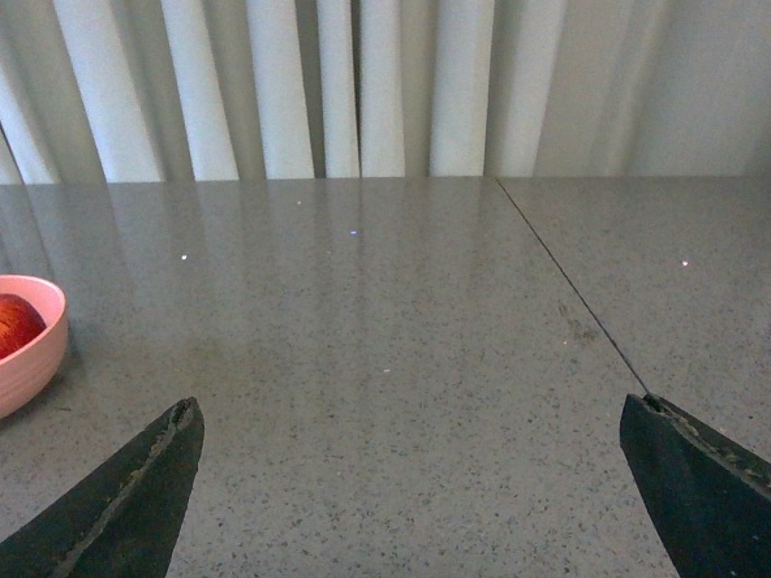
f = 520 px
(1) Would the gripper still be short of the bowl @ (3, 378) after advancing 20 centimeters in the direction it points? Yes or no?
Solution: no
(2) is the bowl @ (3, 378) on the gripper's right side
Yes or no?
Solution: no
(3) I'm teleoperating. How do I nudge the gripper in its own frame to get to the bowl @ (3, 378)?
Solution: left: 19.9 centimeters, down: 11.0 centimeters and forward: 14.2 centimeters
